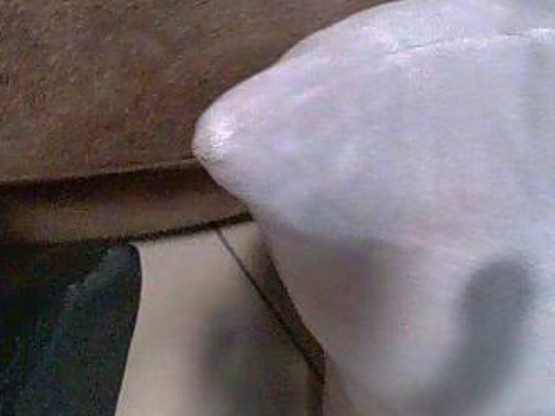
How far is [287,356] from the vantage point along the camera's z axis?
463 millimetres

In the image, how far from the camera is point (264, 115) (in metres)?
0.144

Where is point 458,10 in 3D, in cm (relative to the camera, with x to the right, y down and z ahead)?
(4.0, -4.4, 15.2)

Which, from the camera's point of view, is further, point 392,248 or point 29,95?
point 29,95

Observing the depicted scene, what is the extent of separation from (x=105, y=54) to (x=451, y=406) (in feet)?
0.448

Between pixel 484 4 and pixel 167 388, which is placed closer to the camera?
pixel 484 4

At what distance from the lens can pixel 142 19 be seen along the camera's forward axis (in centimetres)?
16.9

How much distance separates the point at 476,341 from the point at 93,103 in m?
0.124

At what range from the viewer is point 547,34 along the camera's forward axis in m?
0.147

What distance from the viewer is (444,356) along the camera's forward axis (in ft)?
0.570

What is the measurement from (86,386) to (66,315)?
11mm

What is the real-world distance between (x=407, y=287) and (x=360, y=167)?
3.1 cm

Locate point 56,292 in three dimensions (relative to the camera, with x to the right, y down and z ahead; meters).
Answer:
(-0.025, 0.010, 0.079)

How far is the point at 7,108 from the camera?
19.9 cm

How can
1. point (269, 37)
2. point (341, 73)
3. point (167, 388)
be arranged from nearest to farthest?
1. point (341, 73)
2. point (269, 37)
3. point (167, 388)

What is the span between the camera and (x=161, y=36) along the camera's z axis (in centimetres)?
17.7

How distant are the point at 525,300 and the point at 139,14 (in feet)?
0.370

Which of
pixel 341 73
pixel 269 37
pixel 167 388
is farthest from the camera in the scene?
pixel 167 388

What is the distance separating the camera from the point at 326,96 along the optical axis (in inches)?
5.70

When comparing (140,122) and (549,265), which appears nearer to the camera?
(549,265)

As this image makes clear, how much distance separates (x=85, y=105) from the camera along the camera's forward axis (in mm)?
203

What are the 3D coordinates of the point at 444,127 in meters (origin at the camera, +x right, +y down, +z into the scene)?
(0.036, -0.017, 0.147)
